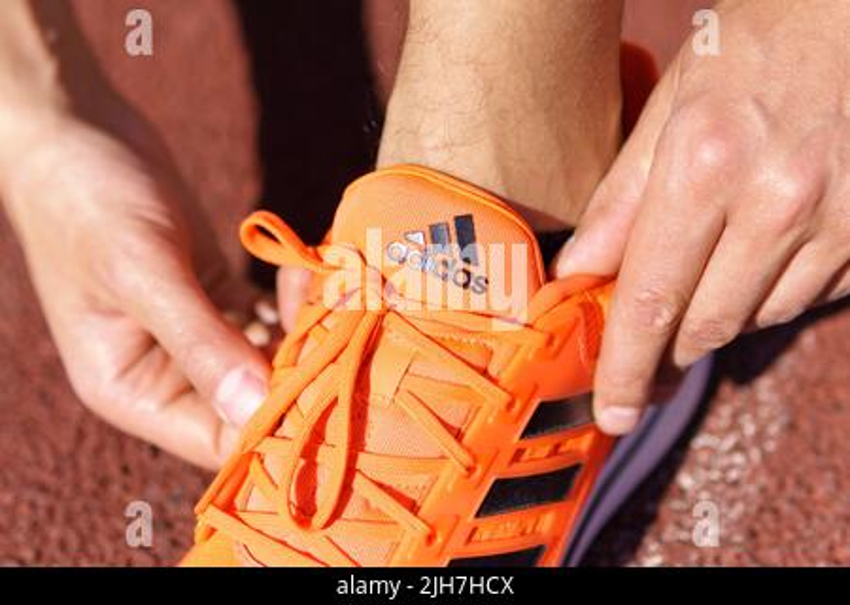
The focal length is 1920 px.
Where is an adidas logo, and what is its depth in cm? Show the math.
Position in the image: (442, 254)
Endpoints: (391, 242), (486, 276)
Size in pixels = sqrt((486 - 391)^2 + (276 - 242)^2) = 101 px
True size ≈ 3.4 cm
Depth = focal length * true size / size in pixels = 1920 * 3.4 / 101 = 64.6 cm
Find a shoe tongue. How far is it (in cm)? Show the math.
Position in the image: (441, 242)
Endpoints: (342, 199), (541, 284)
Size in pixels = sqrt((541 - 342)^2 + (284 - 199)^2) = 216 px
True size ≈ 7.4 cm
Depth = focal length * true size / size in pixels = 1920 * 7.4 / 216 = 65.8 cm
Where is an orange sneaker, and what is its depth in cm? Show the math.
Position in the image: (414, 394)
Endpoints: (316, 564), (516, 216)
Size in pixels = sqrt((516 - 316)^2 + (564 - 216)^2) = 401 px
True size ≈ 14.0 cm
Depth = focal length * true size / size in pixels = 1920 * 14.0 / 401 = 67.0 cm
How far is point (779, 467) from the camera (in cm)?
79.4
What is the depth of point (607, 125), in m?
0.693
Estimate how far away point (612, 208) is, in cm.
66.7
